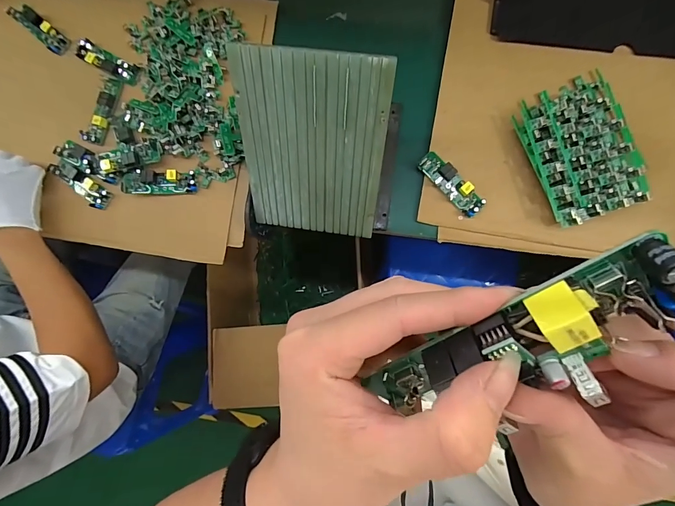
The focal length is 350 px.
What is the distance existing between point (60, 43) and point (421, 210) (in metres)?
0.678

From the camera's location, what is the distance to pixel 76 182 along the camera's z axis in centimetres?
57.2

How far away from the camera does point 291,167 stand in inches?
18.29

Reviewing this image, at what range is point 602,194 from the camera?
1.486 ft

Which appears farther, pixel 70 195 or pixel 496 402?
pixel 70 195

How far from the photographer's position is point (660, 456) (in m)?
0.122

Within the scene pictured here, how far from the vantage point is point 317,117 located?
1.344 feet

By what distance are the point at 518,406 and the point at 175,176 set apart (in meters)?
0.567

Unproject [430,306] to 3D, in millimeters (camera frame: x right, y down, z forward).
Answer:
(32, 18, 118)

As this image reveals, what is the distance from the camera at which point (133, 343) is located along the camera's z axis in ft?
2.404

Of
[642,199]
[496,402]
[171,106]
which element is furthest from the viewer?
[171,106]

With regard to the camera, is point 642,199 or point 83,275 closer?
point 642,199

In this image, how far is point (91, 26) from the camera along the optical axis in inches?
23.90

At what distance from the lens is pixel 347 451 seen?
117mm

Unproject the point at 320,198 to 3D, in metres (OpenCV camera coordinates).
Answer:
(-0.025, -0.078, 0.495)

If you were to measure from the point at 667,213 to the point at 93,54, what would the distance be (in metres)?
0.933

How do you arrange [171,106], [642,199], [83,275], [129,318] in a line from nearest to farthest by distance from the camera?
[642,199] < [171,106] < [129,318] < [83,275]

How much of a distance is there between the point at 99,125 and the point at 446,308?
2.184 ft

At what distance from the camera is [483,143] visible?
532 millimetres

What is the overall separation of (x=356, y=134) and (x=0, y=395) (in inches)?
20.45

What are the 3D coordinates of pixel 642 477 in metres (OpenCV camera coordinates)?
(0.110, 0.081, 0.125)

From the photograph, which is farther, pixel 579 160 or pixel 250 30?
pixel 250 30

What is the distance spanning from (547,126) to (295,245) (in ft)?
2.916
